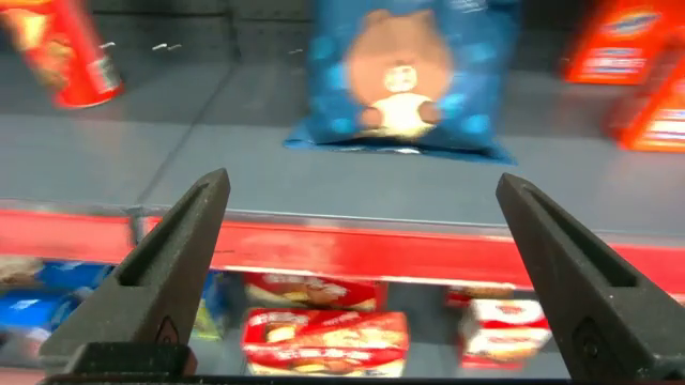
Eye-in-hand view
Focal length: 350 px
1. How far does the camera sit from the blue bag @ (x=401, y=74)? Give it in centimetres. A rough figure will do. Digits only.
28
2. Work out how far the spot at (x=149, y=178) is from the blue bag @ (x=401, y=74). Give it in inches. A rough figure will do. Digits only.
9
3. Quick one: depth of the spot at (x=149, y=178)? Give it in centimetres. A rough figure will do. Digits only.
31
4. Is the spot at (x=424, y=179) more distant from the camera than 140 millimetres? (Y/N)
Y
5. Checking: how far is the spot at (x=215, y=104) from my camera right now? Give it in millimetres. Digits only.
399
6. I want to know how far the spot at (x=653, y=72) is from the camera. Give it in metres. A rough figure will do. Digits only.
0.32
